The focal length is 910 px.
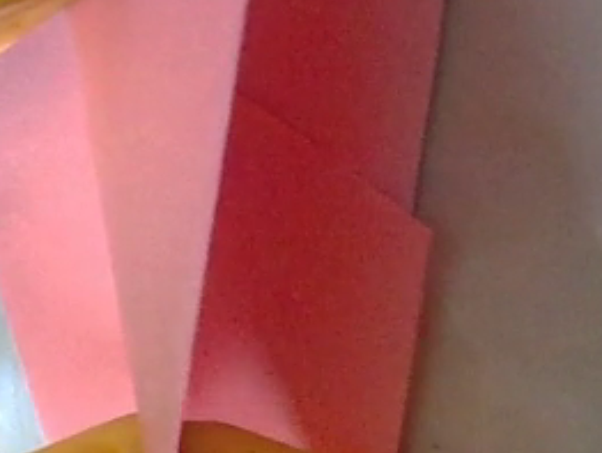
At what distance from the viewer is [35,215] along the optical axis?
0.390 feet

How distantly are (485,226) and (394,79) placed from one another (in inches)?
0.53

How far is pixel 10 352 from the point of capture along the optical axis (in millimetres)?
154

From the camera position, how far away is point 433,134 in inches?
2.80

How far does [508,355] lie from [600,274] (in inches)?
0.43

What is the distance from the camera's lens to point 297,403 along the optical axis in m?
0.086

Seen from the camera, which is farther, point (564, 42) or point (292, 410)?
point (292, 410)

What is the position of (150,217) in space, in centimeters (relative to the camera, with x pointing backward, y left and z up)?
(-8.7, 1.5, 0.1)

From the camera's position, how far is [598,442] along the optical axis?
6.7 centimetres

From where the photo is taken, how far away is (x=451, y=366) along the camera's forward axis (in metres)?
0.076

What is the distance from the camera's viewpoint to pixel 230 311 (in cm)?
8.8

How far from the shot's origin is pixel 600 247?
63mm

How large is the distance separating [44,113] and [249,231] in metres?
0.041

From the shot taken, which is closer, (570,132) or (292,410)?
(570,132)

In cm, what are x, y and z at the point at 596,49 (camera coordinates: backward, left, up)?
(-5.9, -1.9, 1.1)

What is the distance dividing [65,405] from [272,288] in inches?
2.13

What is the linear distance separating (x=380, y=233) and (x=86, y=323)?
0.175ft

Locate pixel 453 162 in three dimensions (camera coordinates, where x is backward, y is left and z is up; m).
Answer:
(-0.070, -0.011, 0.005)

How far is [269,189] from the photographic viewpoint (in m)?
0.081
